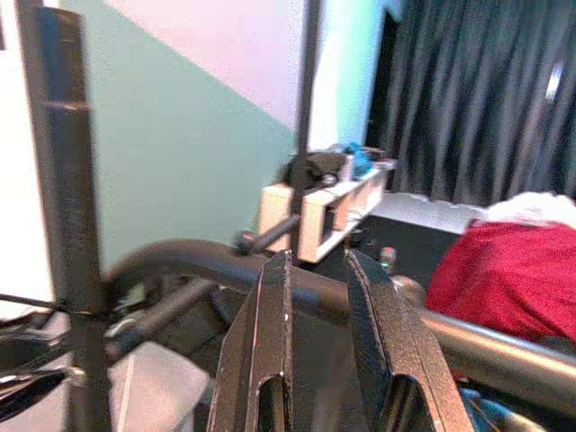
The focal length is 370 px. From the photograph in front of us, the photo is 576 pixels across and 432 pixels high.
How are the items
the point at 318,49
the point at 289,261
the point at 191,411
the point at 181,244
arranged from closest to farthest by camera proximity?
the point at 289,261, the point at 181,244, the point at 318,49, the point at 191,411

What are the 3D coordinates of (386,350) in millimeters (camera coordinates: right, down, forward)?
(19, 27, 70)

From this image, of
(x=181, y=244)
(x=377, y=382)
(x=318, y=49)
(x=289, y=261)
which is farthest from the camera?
(x=318, y=49)

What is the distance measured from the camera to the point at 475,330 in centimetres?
12.9

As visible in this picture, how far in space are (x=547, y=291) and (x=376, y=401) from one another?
1306mm

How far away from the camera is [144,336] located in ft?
0.747

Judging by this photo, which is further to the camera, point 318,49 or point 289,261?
point 318,49

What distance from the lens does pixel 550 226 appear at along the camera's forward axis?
57.49 inches

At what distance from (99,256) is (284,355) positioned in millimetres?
141

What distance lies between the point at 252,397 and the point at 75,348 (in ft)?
0.544

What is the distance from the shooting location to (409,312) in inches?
3.12

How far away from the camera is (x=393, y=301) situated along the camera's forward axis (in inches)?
3.19

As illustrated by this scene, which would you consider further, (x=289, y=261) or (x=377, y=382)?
(x=289, y=261)

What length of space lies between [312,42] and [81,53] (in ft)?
1.576

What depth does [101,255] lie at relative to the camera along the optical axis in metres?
0.179

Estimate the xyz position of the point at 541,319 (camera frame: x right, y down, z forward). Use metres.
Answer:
(0.724, 0.307, 1.034)

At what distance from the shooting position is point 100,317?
7.38 inches

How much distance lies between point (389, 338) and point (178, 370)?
87.8 centimetres

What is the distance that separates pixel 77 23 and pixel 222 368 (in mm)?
156

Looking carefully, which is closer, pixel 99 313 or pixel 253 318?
pixel 253 318

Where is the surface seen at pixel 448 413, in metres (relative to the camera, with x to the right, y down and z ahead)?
(0.027, 0.035, 0.062)

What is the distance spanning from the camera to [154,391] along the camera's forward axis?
773 millimetres

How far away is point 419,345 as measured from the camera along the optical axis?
0.072 meters
